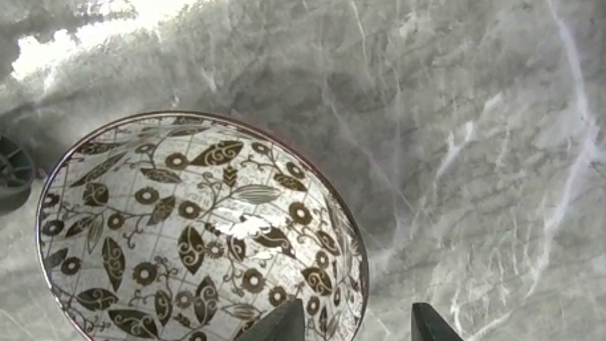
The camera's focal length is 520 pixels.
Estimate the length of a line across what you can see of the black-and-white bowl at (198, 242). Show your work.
Real span: about 11.4 cm
Opposite edges: (39, 247), (361, 244)
Span in pixels = sqrt((361 - 39)^2 + (247 - 244)^2) = 322 px
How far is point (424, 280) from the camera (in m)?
0.250
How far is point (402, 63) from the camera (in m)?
0.202
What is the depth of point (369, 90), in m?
0.208
